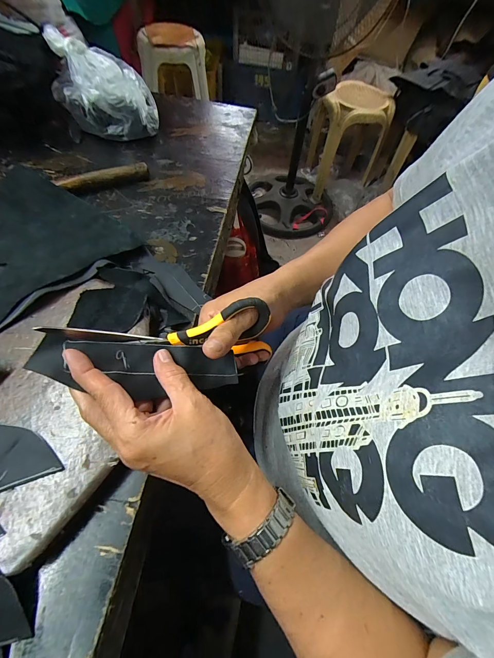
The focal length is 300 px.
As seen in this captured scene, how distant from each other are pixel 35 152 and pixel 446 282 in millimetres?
637

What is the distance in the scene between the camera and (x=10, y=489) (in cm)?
23.8

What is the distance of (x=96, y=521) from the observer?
0.810 ft

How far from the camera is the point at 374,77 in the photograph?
4.755 ft

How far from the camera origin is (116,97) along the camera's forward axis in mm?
477

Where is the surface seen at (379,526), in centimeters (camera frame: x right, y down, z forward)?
(7.1, 10.6, 16.1)

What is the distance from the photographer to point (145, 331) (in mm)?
326

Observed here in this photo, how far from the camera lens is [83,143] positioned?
1.721ft

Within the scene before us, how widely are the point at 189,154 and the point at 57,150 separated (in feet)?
0.73

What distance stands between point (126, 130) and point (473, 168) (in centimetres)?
54.2

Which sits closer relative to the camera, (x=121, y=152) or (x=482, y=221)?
(x=482, y=221)

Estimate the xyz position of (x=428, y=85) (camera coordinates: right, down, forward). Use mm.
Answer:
(700, -938, 1159)

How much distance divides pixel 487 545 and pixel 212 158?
58.5cm

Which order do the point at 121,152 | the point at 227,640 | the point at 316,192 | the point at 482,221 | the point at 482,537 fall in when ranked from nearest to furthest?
the point at 482,537 < the point at 482,221 < the point at 121,152 < the point at 227,640 < the point at 316,192

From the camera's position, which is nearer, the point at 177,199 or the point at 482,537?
the point at 482,537

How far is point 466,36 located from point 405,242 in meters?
1.84

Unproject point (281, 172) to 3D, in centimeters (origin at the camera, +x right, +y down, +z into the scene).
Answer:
(19.8, -88.8, 171.3)

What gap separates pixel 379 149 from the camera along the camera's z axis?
1.46m

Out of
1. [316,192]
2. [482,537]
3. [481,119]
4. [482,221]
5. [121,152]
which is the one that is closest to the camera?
[482,537]

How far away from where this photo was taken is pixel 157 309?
0.36 meters

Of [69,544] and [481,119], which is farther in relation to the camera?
[69,544]

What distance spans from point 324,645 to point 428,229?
0.892ft

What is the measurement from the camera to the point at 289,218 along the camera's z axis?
1.51 metres
